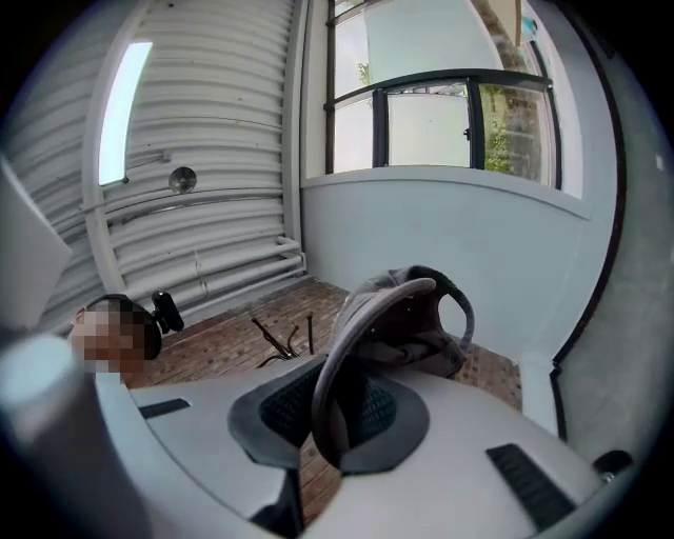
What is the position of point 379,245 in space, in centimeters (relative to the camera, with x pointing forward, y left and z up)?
(128.9, -39.1, 23.2)

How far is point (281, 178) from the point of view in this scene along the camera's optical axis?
5.554ft

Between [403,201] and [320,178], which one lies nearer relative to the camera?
[403,201]

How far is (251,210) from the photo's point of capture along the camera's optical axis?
1559mm

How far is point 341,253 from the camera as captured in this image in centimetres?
159.3

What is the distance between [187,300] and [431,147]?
2317 mm

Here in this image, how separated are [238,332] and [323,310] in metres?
0.706

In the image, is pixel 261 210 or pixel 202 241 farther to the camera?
pixel 261 210

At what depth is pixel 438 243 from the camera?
972mm

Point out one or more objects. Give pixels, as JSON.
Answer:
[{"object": "curved brim", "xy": [348, 346]}, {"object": "crown", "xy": [415, 315]}]

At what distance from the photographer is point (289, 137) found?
141.8 cm

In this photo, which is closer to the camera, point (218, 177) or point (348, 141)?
point (218, 177)

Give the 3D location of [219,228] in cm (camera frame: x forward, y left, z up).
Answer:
(137.0, 113.0, 44.7)

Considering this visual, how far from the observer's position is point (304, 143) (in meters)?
1.456

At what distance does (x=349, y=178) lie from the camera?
127.7 centimetres

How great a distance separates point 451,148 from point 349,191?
0.940 meters

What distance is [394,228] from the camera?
116.1cm

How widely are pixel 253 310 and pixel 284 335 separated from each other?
46.8 centimetres
